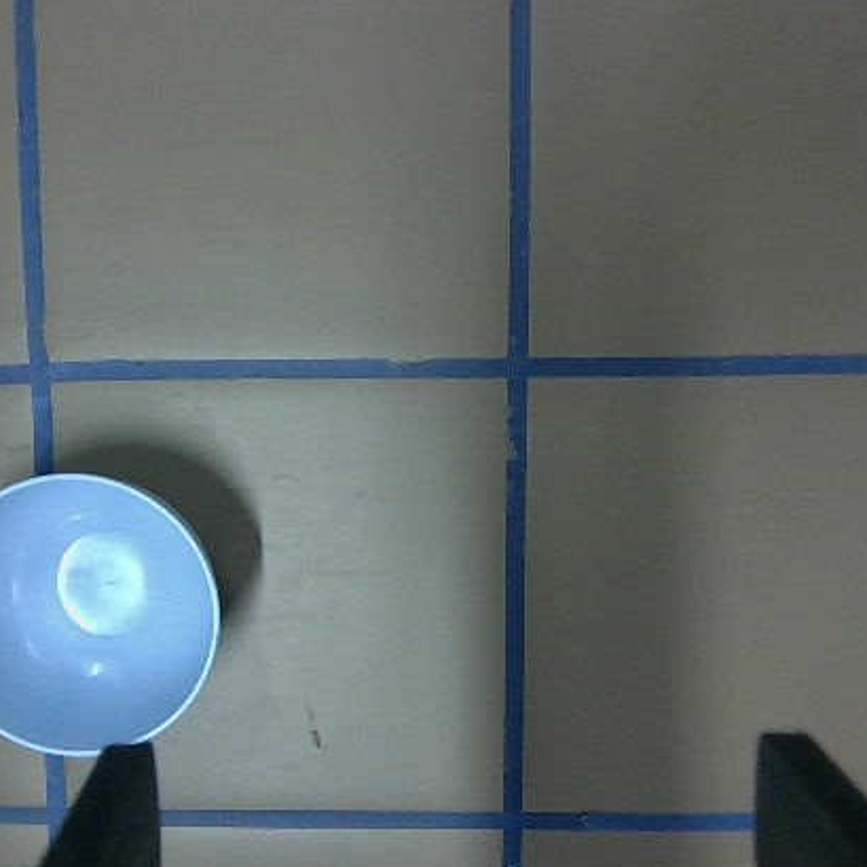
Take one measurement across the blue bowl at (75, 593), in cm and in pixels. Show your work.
Actual size ≈ 13.7 cm
Edge pixels: (75, 474), (75, 753)
Size in pixels = 753 - 474 = 279 px
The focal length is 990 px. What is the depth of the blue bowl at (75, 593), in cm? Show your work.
Depth = focal length × actual size / size in pixels = 990 × 13.7 / 279 = 48.6 cm
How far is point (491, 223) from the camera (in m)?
0.479
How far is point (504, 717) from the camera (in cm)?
52.4
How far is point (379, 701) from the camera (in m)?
0.524
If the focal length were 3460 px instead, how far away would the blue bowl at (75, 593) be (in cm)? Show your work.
Depth = focal length × actual size / size in pixels = 3460 × 13.7 / 279 = 169.9 cm
